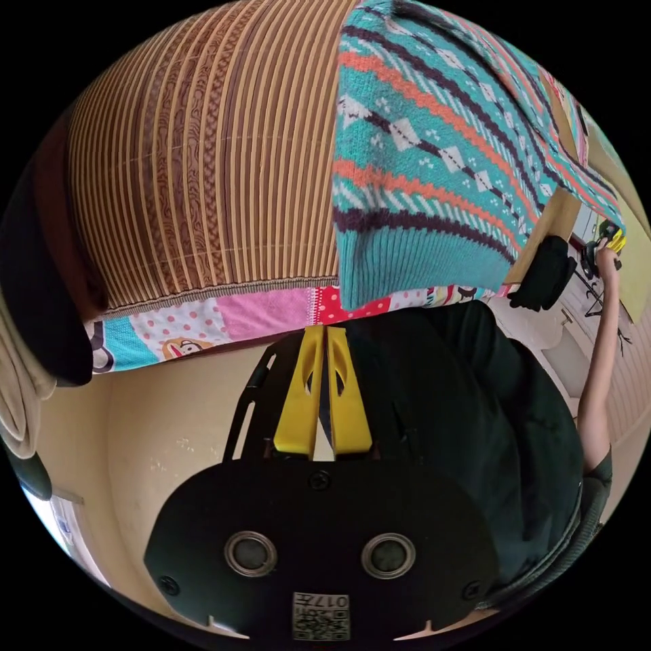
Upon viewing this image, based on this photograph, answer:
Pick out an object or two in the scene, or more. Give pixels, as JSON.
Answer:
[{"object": "sweater", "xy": [435, 156]}, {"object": "black bag", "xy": [546, 274]}, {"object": "patchwork quilt", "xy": [237, 319]}, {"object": "bamboo mat", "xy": [203, 163]}]

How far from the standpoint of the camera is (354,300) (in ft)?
0.686

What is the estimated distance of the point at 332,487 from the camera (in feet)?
0.146

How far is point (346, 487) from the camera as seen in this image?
44mm

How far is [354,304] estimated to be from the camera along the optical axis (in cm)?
21.4

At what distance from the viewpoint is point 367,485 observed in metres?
0.045
